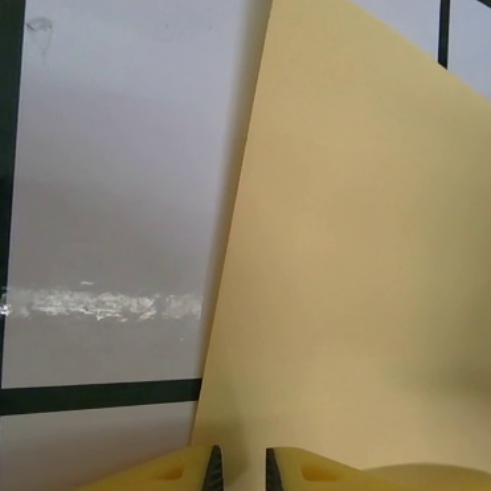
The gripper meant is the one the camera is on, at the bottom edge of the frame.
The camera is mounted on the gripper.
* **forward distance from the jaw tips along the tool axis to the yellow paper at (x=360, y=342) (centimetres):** 2.9
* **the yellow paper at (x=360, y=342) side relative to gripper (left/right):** right
